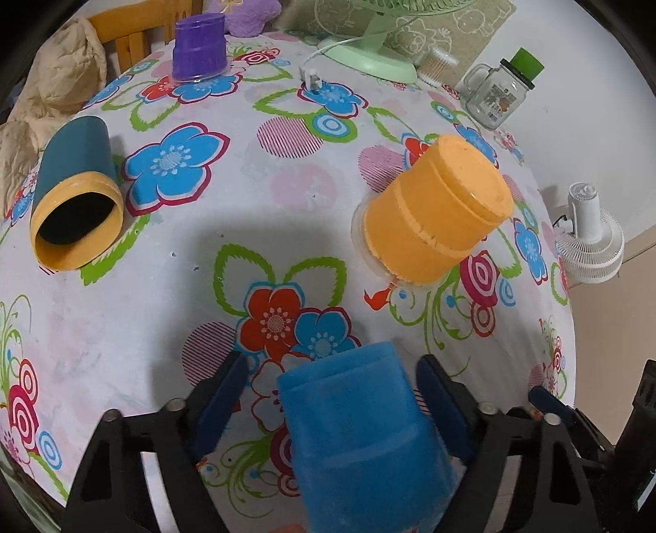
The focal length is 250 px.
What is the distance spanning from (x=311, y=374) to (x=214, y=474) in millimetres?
85

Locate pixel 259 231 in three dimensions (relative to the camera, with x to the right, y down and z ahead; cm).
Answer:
(-4.2, -3.2, 14.3)

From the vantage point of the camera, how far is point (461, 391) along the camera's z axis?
0.268ft

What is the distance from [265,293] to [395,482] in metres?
0.11

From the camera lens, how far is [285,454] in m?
0.11

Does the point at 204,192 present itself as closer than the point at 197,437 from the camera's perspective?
No

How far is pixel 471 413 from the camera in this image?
0.227ft

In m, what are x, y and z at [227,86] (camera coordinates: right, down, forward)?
(-0.106, -0.205, 0.183)

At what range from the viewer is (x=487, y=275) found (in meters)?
0.19

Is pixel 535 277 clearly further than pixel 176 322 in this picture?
Yes

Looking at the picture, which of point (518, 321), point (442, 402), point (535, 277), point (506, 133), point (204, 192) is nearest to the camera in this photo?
point (442, 402)

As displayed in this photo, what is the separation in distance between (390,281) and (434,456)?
0.11 m

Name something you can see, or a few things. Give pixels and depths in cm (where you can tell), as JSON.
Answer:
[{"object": "orange cup", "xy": [438, 213], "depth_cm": 10.5}, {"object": "purple cup", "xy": [199, 47]}, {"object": "blue cup", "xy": [361, 430], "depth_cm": 7.6}, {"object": "glass mug jar", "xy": [499, 90]}]

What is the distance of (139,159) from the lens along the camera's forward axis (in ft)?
0.44

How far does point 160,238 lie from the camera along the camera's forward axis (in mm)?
124

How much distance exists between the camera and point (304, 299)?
0.14 metres

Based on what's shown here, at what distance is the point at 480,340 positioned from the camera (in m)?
0.16

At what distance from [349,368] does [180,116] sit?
0.24m
